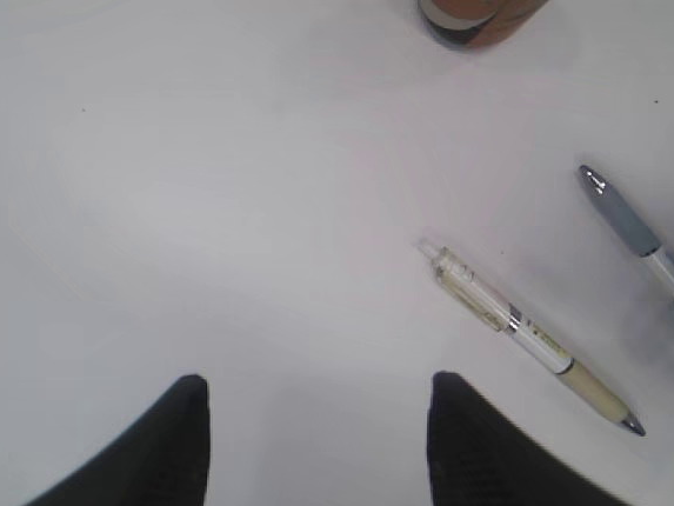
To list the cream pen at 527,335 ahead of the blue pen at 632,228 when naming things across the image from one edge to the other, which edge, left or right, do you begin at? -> left
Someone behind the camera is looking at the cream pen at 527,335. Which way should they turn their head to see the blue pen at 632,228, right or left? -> right
